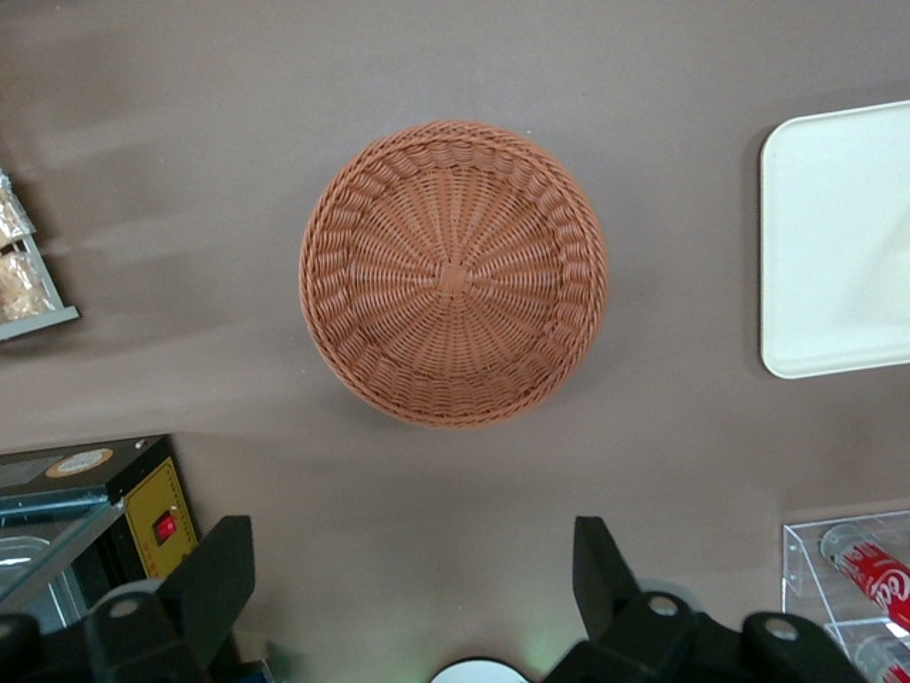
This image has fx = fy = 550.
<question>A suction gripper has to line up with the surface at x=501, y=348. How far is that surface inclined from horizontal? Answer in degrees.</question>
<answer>10 degrees</answer>
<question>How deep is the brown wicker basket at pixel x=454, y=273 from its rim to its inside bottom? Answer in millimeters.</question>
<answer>51 mm</answer>
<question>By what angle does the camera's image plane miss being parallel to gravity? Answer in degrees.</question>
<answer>75 degrees</answer>
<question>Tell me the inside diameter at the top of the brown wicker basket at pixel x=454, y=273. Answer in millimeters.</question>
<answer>274 mm</answer>
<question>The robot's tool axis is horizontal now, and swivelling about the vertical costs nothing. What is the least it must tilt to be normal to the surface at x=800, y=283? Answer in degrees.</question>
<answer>89 degrees</answer>
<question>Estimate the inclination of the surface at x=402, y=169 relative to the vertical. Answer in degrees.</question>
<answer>31 degrees</answer>
